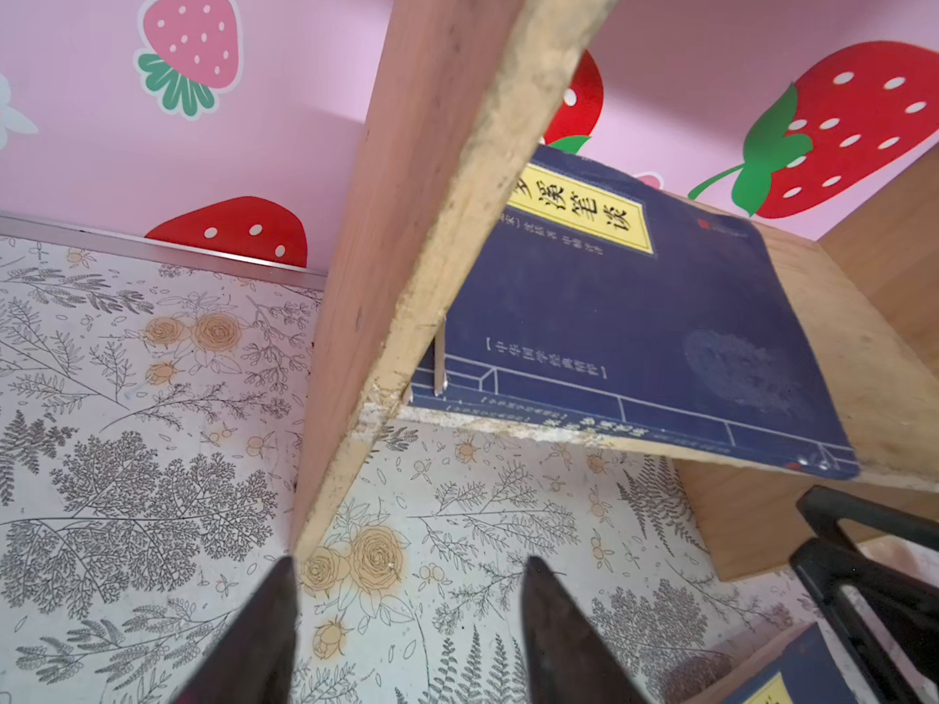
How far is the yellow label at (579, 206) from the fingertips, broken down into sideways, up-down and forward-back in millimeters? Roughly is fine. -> 82mm to the right / 39mm up / 151mm forward
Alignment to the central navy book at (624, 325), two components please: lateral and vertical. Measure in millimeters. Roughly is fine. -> 88mm to the right / 6mm up
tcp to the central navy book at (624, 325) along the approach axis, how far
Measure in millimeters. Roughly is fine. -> 100mm
